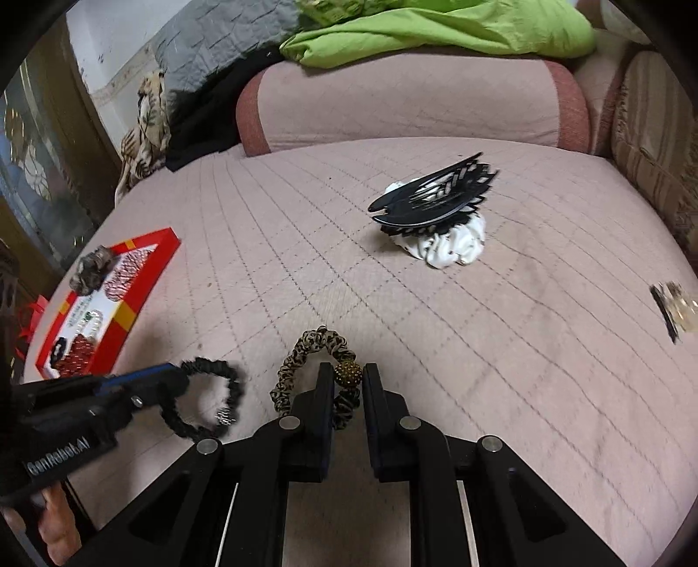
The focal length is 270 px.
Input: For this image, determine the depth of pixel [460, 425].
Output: approximately 13.2 cm
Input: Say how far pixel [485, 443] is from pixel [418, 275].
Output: approximately 15.8 cm
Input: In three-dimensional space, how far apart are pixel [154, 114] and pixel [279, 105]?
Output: approximately 48.6 cm
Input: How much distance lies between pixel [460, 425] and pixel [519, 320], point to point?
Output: approximately 8.8 cm
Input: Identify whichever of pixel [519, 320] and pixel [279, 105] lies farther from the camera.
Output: pixel [279, 105]
